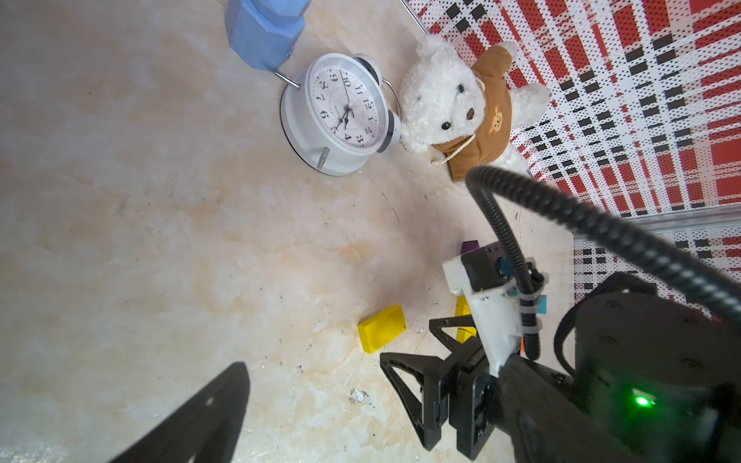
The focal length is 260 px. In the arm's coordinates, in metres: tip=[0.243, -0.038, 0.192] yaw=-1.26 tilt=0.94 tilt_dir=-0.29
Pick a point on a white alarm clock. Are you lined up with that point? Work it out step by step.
White alarm clock: at (340, 112)
Going straight down, the gripper lands at: (250, 333)
Offset right in the picture ≈ 0.052 m
Offset up in the picture ≈ 0.206 m
Picture right, in the arm's axes = (cos(yaw), sin(yaw)) = (cos(-1.26), sin(-1.26)) = (0.306, -0.952)
Picture up, in the arm's axes = (-sin(yaw), cos(yaw)) = (0.952, 0.306)
Move = offset right × picture right + offset up × picture up = 0.052 × (0.306, -0.952) + 0.206 × (0.952, 0.306) = (0.212, 0.014) m
Target = tip + move = (0.243, -0.038) + (0.212, 0.014) = (0.455, -0.024) m
Length of the move = √(0.212² + 0.014²) = 0.212 m
Lined up (within 0.02 m)? 0.212 ≥ 0.02, so no
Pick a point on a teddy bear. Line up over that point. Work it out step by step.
Teddy bear: at (453, 104)
Going straight down, the gripper lands at: (250, 333)
Offset right in the picture ≈ 0.196 m
Offset up in the picture ≈ 0.260 m
Picture right, in the arm's axes = (cos(yaw), sin(yaw)) = (cos(-1.26), sin(-1.26)) = (0.306, -0.952)
Picture up, in the arm's axes = (-sin(yaw), cos(yaw)) = (0.952, 0.306)
Move = offset right × picture right + offset up × picture up = 0.196 × (0.306, -0.952) + 0.260 × (0.952, 0.306) = (0.307, -0.107) m
Target = tip + move = (0.243, -0.038) + (0.307, -0.107) = (0.550, -0.145) m
Length of the move = √(0.307² + (-0.107)²) = 0.325 m
Already lined up (within 0.02 m)? 0.325 ≥ 0.02, so no
